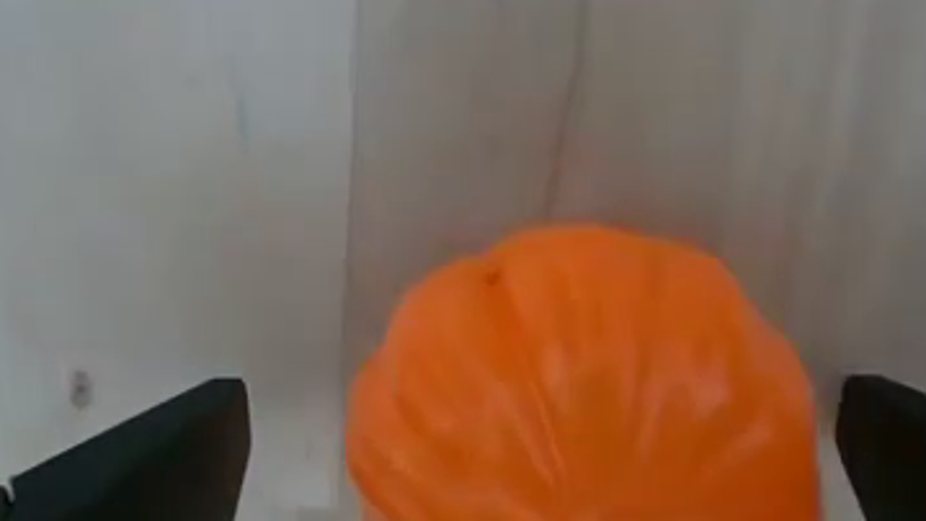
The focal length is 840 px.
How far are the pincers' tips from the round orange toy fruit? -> From the end effector fingertips to the round orange toy fruit it is 2.8 cm.
